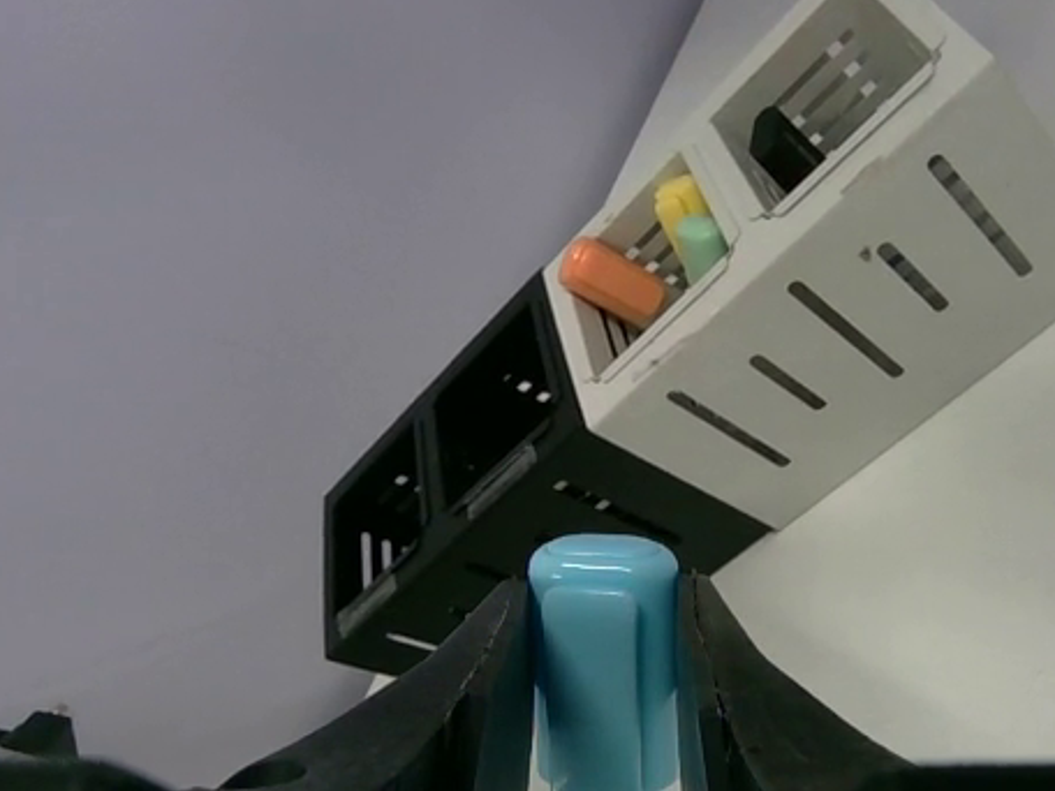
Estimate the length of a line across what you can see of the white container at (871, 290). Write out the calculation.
Actual size ≈ 18.4 cm
Opposite edges: (576, 377), (991, 59)
Size in the image = √((991 − 576)² + (377 − 59)²) = 523 px
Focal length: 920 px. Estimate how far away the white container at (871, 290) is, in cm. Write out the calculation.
Distance from the camera = focal length × actual size ÷ size in the image = 920 × 18.4 ÷ 523 = 32.4 cm
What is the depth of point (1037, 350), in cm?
37.8
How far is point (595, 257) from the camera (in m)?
0.392
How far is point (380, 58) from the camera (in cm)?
57.8
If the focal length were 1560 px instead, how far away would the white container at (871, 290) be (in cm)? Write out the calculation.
Distance from the camera = focal length × actual size ÷ size in the image = 1560 × 18.4 ÷ 523 = 54.9 cm
